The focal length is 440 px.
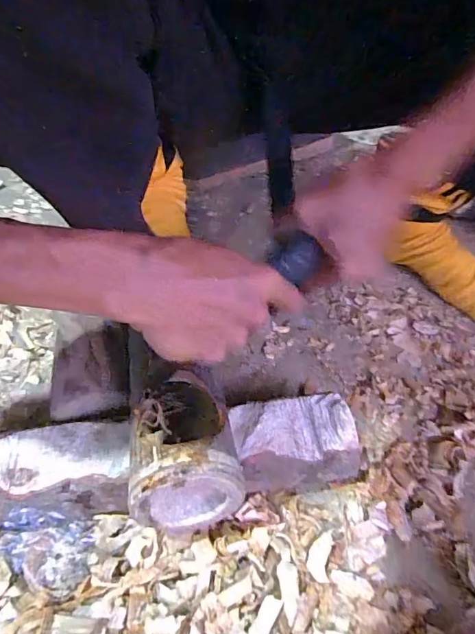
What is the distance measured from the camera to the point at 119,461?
1.105 feet

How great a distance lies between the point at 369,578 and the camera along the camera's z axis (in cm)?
33.8

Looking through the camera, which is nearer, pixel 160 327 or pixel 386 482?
pixel 160 327

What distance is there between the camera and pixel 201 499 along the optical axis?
30.8 cm

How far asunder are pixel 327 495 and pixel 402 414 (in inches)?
4.38

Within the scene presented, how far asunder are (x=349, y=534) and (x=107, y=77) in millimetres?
382

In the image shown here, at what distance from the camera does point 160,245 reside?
0.837ft

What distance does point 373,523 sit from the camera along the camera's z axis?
354mm

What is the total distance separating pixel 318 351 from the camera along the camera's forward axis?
48.3 centimetres

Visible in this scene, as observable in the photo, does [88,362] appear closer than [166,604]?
No

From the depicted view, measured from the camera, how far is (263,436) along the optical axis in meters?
0.356

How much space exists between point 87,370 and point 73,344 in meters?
0.037

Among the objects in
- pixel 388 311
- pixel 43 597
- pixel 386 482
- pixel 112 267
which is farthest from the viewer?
pixel 388 311

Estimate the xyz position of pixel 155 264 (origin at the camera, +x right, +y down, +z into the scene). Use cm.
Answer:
(-4.7, -3.0, 25.0)

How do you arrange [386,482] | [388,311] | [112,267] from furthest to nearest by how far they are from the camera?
[388,311] → [386,482] → [112,267]

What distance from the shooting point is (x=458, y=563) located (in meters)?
0.345

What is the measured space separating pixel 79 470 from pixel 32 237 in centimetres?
18.7

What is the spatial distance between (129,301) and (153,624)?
219 mm

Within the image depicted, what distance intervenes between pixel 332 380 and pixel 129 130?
0.991ft

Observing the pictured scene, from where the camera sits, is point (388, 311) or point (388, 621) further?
point (388, 311)

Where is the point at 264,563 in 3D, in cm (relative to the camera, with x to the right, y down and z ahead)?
(1.9, 18.1, 32.9)

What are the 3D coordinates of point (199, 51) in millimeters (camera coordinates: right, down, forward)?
(-30, -205, 336)

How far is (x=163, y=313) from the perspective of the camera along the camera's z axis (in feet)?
0.838
